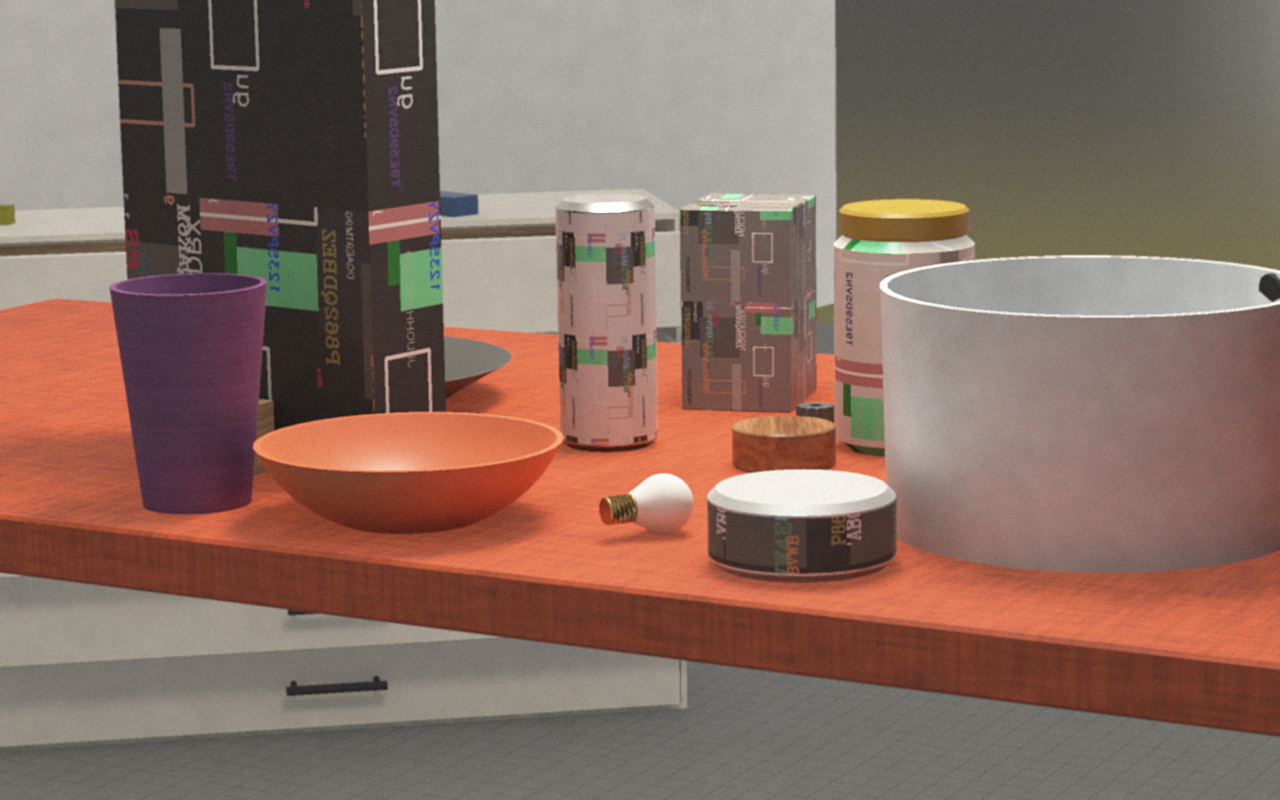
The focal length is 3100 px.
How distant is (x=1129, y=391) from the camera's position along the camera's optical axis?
1.358m

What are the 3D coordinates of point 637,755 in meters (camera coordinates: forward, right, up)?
(3.449, -0.003, -0.395)

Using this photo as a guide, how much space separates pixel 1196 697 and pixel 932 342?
23.2 cm

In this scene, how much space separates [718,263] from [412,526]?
0.363 m

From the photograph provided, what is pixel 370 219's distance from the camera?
1567 mm

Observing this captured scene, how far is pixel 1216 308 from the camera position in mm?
1519

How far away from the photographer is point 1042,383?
136.4 centimetres

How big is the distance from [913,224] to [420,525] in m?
0.325

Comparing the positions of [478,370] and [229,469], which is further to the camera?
[478,370]

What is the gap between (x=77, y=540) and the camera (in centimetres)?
150.8

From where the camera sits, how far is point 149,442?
151.9cm

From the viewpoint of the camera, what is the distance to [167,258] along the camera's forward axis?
1660mm

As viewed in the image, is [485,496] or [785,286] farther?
[785,286]

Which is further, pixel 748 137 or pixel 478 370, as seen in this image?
pixel 748 137

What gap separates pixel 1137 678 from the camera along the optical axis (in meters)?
1.250

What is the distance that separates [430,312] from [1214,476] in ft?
1.443

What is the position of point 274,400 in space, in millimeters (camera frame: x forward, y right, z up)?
(1627, -192, 0)
